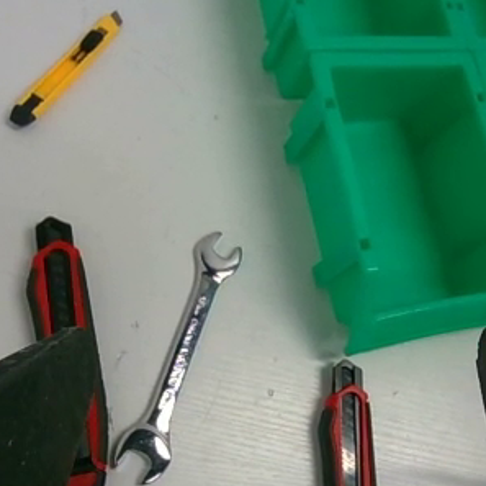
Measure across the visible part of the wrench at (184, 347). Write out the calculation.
Real span ≈ 12.7 cm
Endpoints: (142, 455), (220, 256)
Span in pixels = √((220 − 142)² + (455 − 256)²) = 214 px
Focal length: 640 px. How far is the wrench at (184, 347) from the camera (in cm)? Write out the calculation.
Depth = focal length × real span ÷ span in pixels = 640 × 12.7 ÷ 214 = 38.0 cm
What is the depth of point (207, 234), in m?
0.408
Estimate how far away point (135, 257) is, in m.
0.390
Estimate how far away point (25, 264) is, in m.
0.368
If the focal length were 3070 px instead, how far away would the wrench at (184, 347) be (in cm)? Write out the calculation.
Depth = focal length × real span ÷ span in pixels = 3070 × 12.7 ÷ 214 = 182.2 cm
